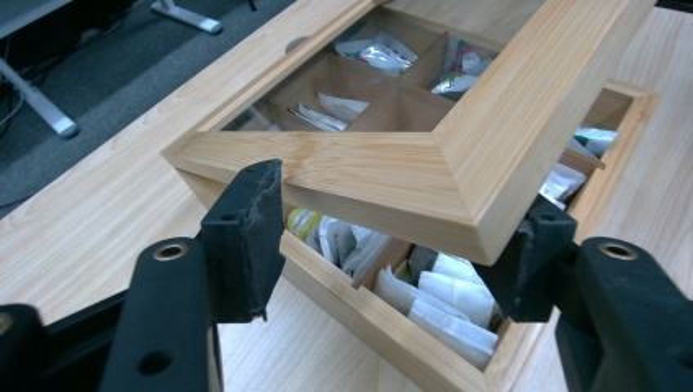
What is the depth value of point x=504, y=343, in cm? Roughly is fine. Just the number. 16
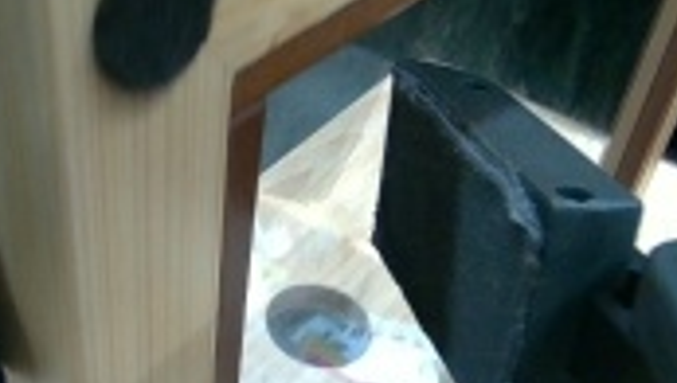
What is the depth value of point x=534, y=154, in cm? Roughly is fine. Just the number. 9
